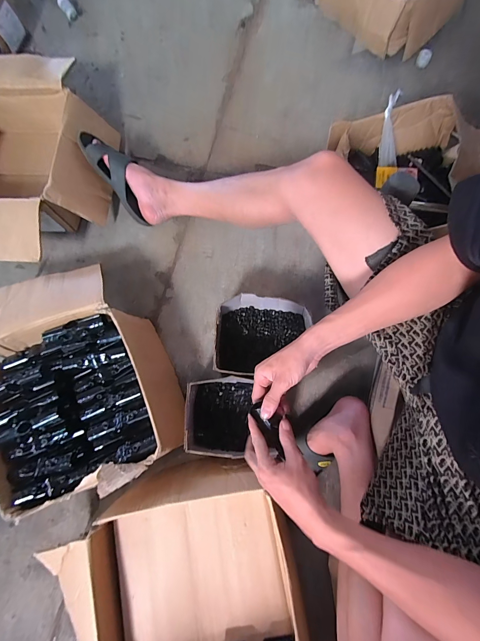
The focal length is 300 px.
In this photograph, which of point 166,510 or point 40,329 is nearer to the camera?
point 166,510

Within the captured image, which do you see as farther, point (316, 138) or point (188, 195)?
point (316, 138)

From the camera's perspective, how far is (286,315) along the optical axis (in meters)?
0.684

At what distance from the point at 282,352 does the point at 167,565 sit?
1.512 ft

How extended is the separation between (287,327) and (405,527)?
41.7 cm

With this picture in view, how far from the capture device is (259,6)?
957 mm

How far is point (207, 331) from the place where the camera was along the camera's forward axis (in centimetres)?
72.0

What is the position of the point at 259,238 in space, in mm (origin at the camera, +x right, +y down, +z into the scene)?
(54, -203, 763)

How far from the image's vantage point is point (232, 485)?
1.706 feet

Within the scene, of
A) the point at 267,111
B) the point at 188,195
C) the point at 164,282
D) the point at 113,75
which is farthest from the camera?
the point at 113,75

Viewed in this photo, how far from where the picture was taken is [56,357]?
0.641 m

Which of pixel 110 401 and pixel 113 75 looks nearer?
pixel 110 401

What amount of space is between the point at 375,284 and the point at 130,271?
60.7 cm

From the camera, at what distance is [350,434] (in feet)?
1.729

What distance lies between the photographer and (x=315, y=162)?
0.507 m

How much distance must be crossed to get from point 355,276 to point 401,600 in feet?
1.394

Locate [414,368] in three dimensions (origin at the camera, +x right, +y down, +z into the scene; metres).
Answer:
(0.267, 0.075, 0.434)

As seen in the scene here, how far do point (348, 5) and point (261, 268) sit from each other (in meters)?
0.807

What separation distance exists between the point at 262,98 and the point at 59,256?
70.0cm

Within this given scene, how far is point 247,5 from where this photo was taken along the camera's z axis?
3.096ft

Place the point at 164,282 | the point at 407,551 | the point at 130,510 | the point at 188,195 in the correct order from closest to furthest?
the point at 407,551, the point at 130,510, the point at 188,195, the point at 164,282

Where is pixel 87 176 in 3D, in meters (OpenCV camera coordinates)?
(-0.364, -0.343, 0.759)

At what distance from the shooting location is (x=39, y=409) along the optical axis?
1.932 feet
